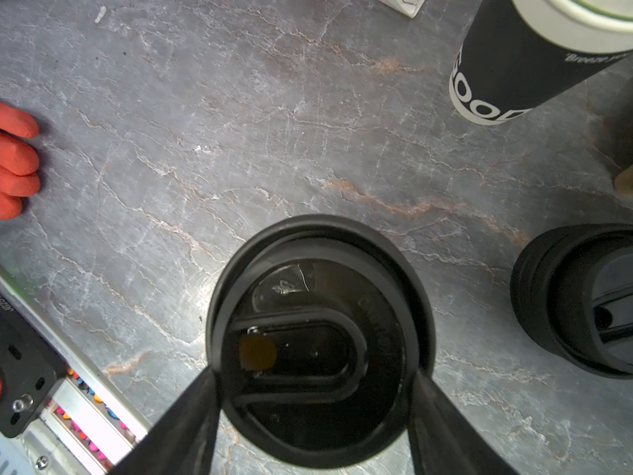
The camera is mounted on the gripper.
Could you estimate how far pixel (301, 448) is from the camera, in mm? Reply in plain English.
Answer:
The z-distance from the camera to pixel (301, 448) is 92 mm.
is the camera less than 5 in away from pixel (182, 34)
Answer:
No.
